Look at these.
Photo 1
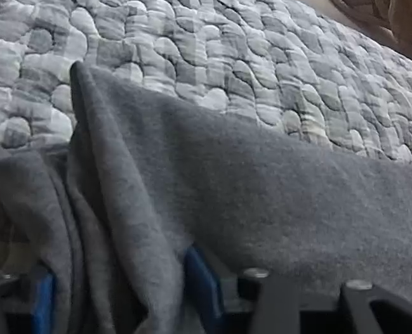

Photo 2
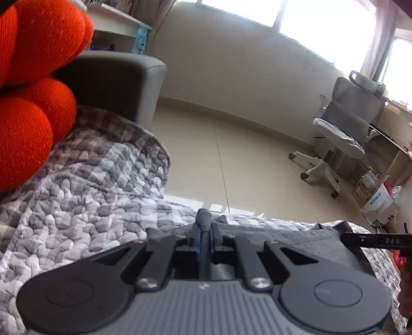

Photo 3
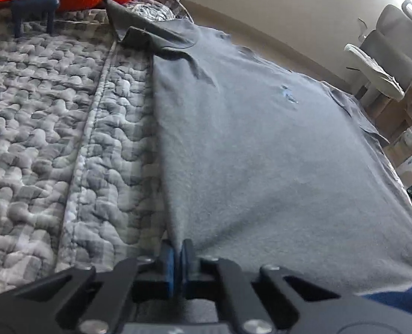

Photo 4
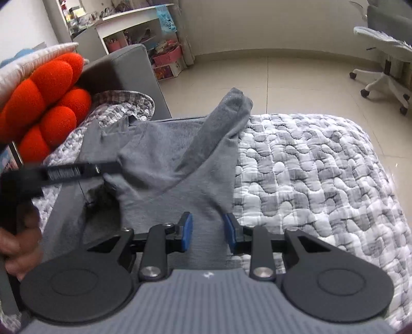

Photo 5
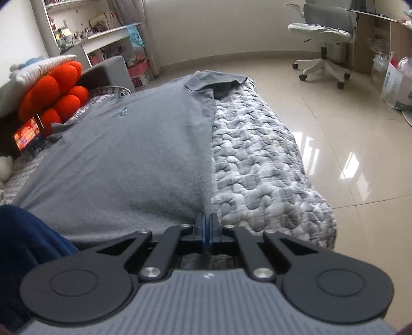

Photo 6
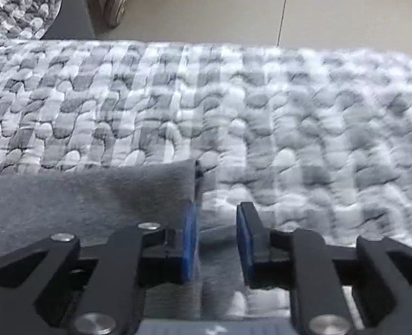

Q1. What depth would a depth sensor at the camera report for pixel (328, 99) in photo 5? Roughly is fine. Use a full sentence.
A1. Along the camera's viewing axis, pixel (328, 99) in photo 5 is 42 inches out.

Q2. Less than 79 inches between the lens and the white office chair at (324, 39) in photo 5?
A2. Yes.

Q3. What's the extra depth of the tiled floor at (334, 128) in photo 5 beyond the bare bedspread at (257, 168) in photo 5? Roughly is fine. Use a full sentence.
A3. The front-to-back separation from the bare bedspread at (257, 168) in photo 5 back to the tiled floor at (334, 128) in photo 5 is 25 inches.

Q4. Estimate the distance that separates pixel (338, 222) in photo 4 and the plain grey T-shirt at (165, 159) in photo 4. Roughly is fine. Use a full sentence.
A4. A straight line from pixel (338, 222) in photo 4 to the plain grey T-shirt at (165, 159) in photo 4 would be 8 inches long.

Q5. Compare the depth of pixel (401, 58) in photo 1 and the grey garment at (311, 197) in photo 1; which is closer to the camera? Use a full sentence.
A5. Of pixel (401, 58) in photo 1 and the grey garment at (311, 197) in photo 1, nearest the camera position is the grey garment at (311, 197) in photo 1.

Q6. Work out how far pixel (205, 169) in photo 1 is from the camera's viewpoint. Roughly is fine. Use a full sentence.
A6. The image puts pixel (205, 169) in photo 1 at a depth of 7 inches.

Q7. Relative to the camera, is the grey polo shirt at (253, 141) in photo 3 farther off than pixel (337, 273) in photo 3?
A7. Yes.

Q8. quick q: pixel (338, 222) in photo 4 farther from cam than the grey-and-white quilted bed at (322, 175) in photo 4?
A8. No.

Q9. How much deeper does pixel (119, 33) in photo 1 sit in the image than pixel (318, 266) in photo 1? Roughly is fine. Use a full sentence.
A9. Pixel (119, 33) in photo 1 sits deeper in the scene than pixel (318, 266) in photo 1, by 3 inches.

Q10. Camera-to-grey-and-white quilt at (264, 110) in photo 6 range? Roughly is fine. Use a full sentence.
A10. The image puts the grey-and-white quilt at (264, 110) in photo 6 at a depth of 11 inches.

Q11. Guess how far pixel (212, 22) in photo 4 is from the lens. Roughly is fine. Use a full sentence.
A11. Pixel (212, 22) in photo 4 appears at a camera distance of 58 inches.

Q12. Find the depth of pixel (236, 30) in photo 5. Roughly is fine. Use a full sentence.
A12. The estimated depth of pixel (236, 30) in photo 5 from the camera is 67 inches.

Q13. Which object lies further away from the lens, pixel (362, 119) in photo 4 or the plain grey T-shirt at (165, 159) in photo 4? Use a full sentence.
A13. Between pixel (362, 119) in photo 4 and the plain grey T-shirt at (165, 159) in photo 4, the more distant from the lens is pixel (362, 119) in photo 4.

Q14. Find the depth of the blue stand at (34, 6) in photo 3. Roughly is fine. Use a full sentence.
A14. The blue stand at (34, 6) in photo 3 appears at a camera distance of 12 inches.

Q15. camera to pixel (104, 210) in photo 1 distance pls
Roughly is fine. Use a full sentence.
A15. The depth at pixel (104, 210) in photo 1 is 6 inches.

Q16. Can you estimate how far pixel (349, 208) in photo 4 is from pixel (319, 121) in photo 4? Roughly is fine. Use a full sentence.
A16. A straight line from pixel (319, 121) in photo 4 to pixel (349, 208) in photo 4 would be 6 inches long.

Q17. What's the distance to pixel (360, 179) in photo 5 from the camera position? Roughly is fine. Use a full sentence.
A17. Measured from the camera, pixel (360, 179) in photo 5 is 25 inches away.

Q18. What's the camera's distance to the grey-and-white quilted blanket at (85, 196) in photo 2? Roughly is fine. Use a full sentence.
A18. From where the picture was taken, the grey-and-white quilted blanket at (85, 196) in photo 2 is about 8 inches away.

